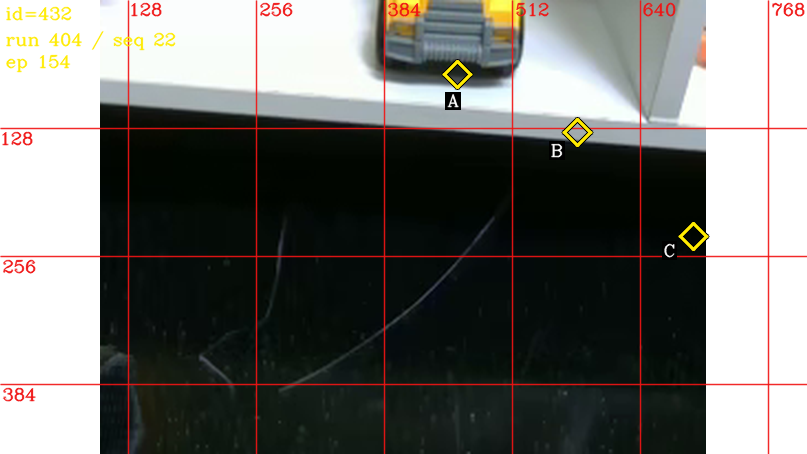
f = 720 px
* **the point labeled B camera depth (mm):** 291
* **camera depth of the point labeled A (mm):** 312
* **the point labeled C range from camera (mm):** 377
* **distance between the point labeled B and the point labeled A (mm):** 60
